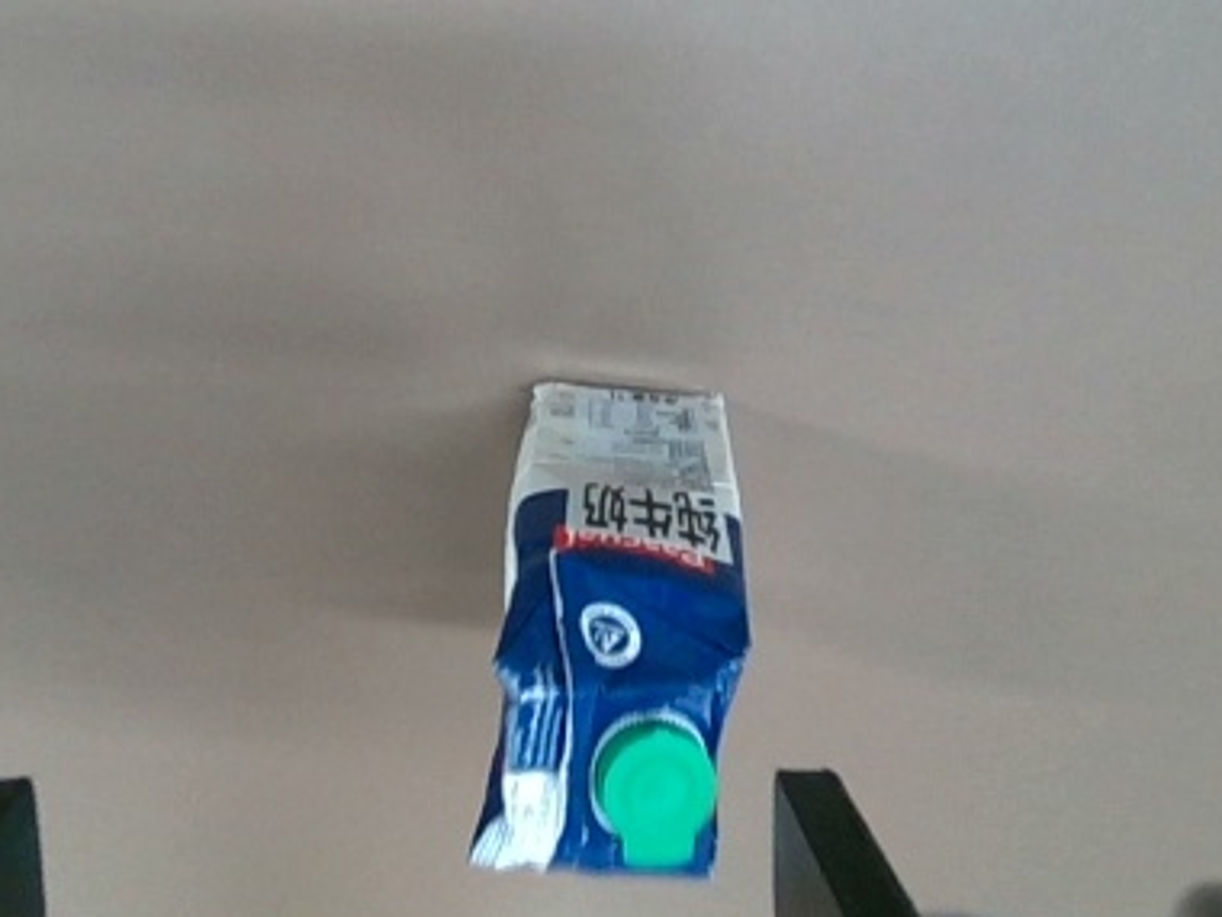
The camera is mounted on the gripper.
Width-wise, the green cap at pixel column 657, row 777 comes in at 0.030 m.
